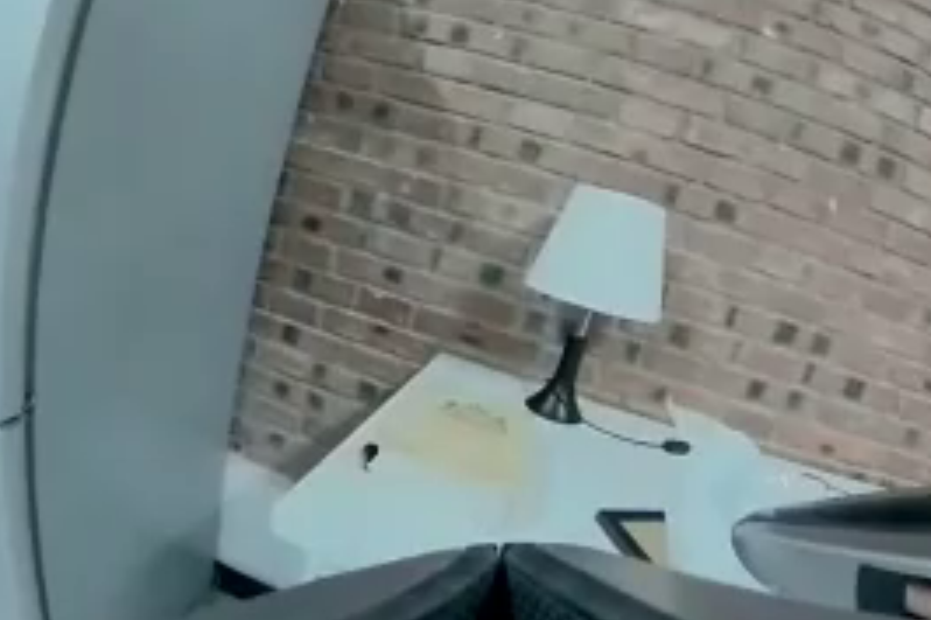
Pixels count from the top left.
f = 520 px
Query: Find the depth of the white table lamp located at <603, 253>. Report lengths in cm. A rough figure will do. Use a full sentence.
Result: The white table lamp located at <603, 253> sits 75 cm from the camera.
